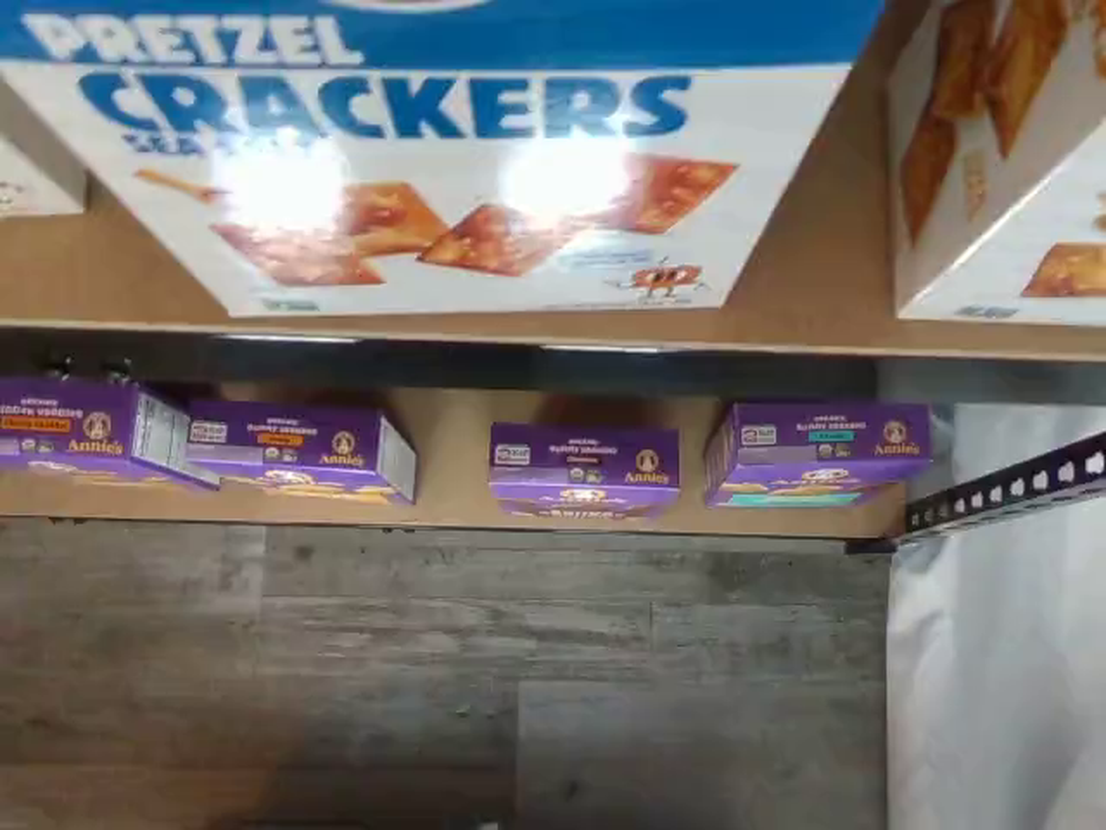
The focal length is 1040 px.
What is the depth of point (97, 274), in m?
0.304
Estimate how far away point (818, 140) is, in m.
0.310
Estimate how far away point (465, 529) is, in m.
1.003
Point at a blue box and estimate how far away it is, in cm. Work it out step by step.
Position in the image: (448, 139)
Opposite edges: (80, 158), (800, 158)
Size in pixels = 800 - 80 = 720 px
Physical size: about 14.0 cm
Depth = focal length * physical size / size in pixels = 1040 * 14.0 / 720 = 20.2 cm
